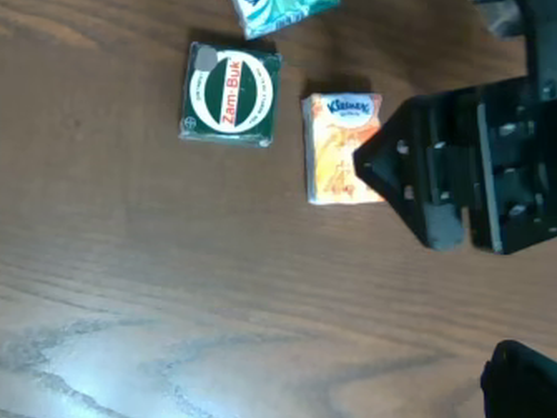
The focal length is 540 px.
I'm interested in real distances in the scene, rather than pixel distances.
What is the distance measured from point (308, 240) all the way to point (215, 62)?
14.0cm

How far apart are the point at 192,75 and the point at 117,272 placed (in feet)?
0.467

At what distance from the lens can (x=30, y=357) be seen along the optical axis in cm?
35.0

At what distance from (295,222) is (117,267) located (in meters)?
0.128

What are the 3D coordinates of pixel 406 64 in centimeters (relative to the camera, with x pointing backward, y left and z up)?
(-40.7, -9.3, 10.7)

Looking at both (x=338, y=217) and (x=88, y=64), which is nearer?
(x=88, y=64)

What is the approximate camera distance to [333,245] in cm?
39.3

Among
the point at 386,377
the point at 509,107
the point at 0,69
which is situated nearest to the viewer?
the point at 509,107

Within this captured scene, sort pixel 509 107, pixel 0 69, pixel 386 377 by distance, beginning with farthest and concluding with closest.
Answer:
1. pixel 386 377
2. pixel 0 69
3. pixel 509 107

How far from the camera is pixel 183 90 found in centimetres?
37.3

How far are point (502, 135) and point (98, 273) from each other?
263mm

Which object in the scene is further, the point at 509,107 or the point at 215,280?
the point at 215,280

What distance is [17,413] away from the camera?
0.348 metres

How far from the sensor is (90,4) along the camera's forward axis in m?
0.361

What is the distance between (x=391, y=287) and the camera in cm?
40.1

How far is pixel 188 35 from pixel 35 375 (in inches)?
10.07

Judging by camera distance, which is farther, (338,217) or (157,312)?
(338,217)

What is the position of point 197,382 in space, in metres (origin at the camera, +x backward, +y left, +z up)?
(-0.372, 0.057, -0.118)

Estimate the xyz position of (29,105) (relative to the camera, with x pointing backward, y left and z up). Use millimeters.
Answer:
(-351, 171, 71)

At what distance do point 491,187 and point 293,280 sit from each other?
193 millimetres

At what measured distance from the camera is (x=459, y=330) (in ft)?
1.349

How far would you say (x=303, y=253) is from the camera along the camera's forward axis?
389 millimetres

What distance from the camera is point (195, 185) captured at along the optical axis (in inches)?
14.72
